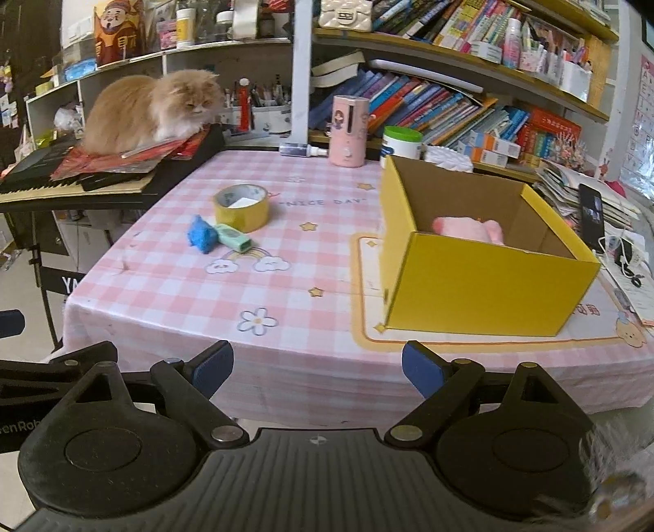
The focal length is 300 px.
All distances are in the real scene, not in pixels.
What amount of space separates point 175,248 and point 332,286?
230 millimetres

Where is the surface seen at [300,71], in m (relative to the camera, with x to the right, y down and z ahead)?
(-0.036, -0.479, 0.619)

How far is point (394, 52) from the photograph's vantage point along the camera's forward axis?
639 millimetres

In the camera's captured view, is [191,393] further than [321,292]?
No

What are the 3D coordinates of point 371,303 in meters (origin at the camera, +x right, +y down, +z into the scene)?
(0.063, 0.036, 0.342)

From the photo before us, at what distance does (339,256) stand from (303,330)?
135 millimetres

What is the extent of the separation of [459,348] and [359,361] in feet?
0.365

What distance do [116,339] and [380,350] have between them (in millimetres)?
320

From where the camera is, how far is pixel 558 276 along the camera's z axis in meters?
0.243

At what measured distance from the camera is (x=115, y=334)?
1.040 feet

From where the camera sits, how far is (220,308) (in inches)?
12.68

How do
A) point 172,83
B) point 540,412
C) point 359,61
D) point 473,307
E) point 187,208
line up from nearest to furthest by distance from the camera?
point 540,412
point 473,307
point 187,208
point 172,83
point 359,61

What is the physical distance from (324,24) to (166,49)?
484 mm

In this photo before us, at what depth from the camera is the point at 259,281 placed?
0.360m

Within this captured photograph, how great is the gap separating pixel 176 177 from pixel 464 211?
0.560 meters

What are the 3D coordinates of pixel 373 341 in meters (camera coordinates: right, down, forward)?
(0.059, 0.070, 0.300)

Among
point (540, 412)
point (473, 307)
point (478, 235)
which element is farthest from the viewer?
point (478, 235)

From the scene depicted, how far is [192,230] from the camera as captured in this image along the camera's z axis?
39.5 centimetres

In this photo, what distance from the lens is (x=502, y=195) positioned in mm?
408

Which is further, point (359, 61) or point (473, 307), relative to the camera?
point (359, 61)

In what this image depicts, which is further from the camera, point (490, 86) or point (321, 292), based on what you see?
point (490, 86)

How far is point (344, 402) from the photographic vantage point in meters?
0.322

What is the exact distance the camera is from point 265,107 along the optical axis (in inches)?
32.92
